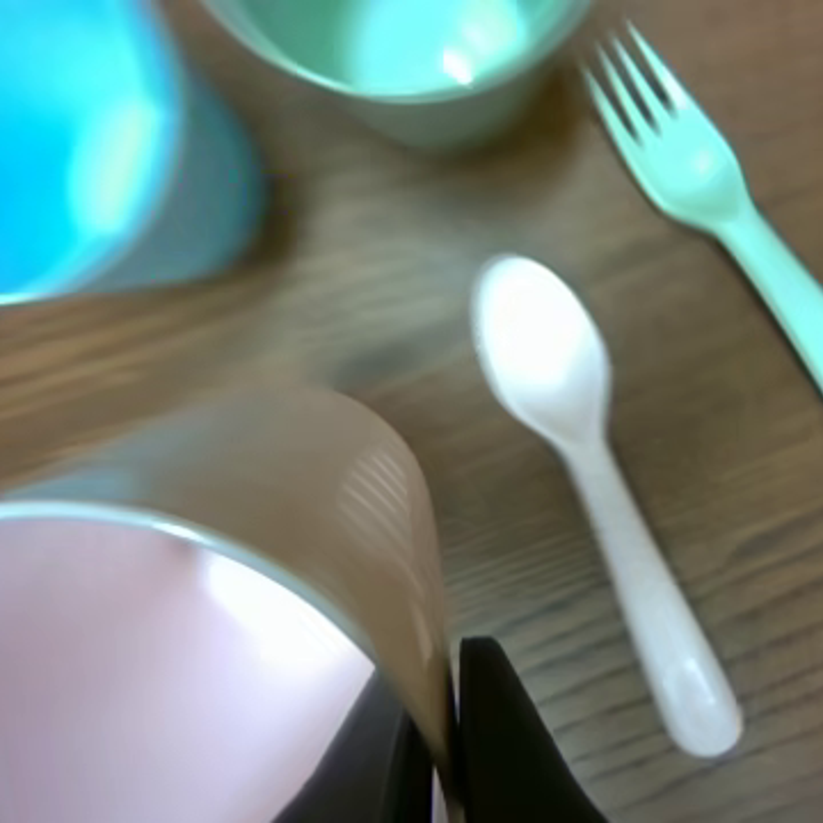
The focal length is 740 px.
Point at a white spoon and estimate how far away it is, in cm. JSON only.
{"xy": [538, 339], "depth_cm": 20.7}
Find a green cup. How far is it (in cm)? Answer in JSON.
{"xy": [430, 65], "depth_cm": 21.4}
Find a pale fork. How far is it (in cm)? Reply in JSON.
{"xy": [675, 149], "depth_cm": 20.3}
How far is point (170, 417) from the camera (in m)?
0.233
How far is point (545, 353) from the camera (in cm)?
20.8
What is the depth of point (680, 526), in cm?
22.2
